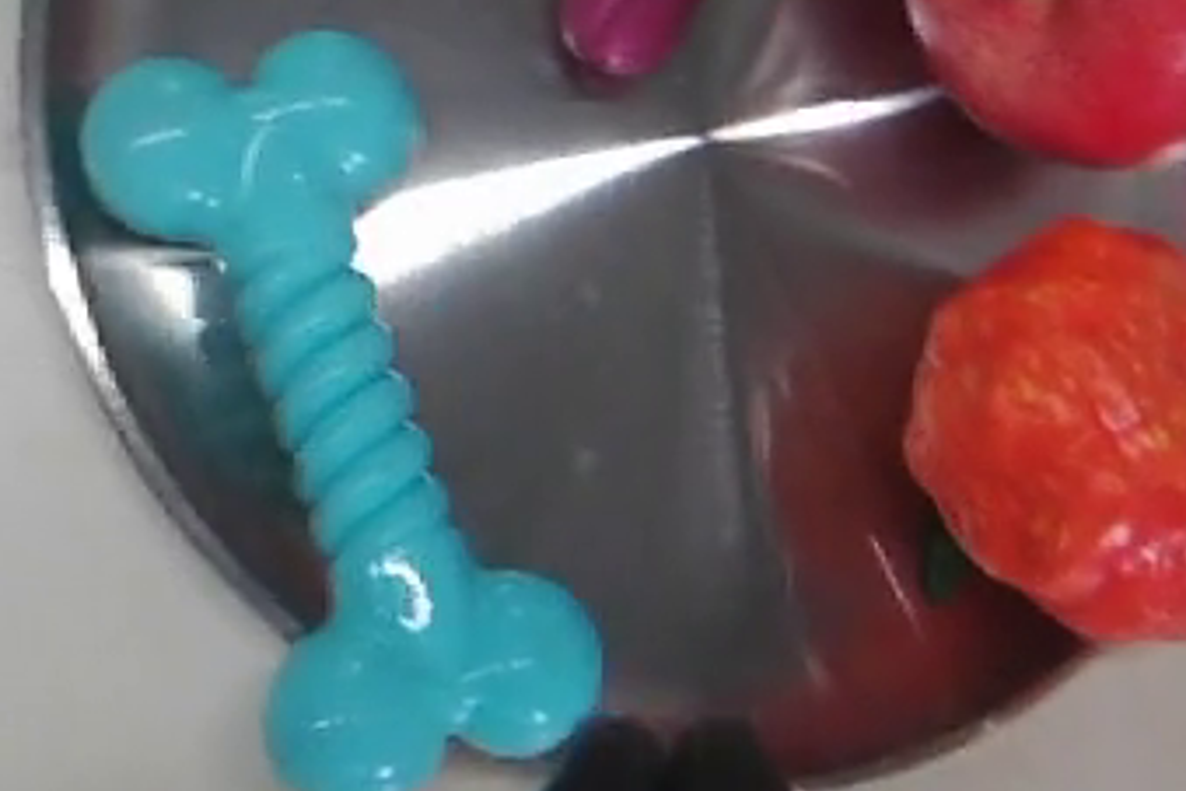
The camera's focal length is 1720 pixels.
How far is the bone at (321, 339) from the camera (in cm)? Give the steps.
Actual size ≈ 12.0 cm
Edges: (239, 82), (450, 743)
Size in pixels = √((450 − 239)² + (743 − 82)²) = 694 px
Depth = focal length × actual size / size in pixels = 1720 × 12.0 / 694 = 29.7 cm
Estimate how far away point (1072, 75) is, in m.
0.324
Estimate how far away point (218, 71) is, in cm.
32.5
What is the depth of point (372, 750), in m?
0.286
